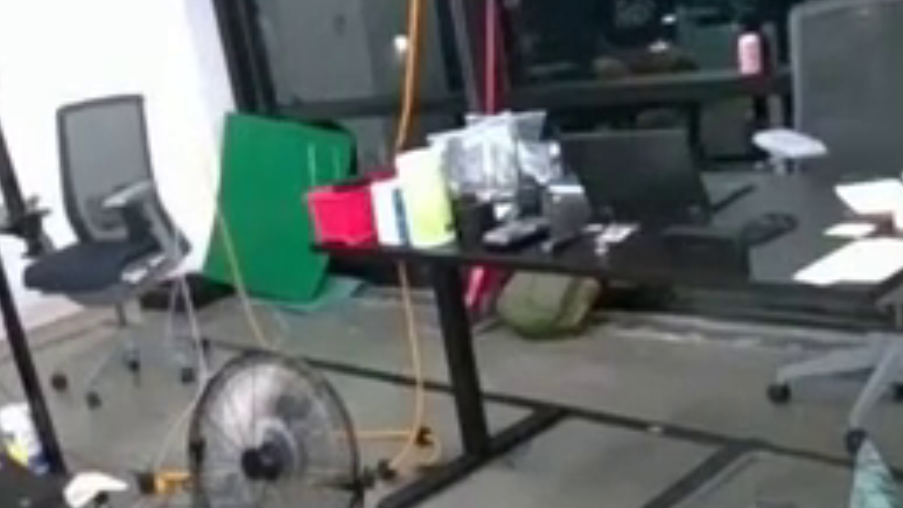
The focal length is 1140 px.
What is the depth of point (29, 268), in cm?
464.0
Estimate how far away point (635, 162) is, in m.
2.894
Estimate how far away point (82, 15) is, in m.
5.434
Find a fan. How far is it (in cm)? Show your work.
Location: (271, 425)
Edges: (191, 479), (366, 486)
Span in the image = √((366 − 191)² + (486 − 479)²) = 175 px
Physical span ≈ 48.8 cm
Distance = focal length × physical span ÷ span in the image = 1140 × 48.8 ÷ 175 = 317.9 cm
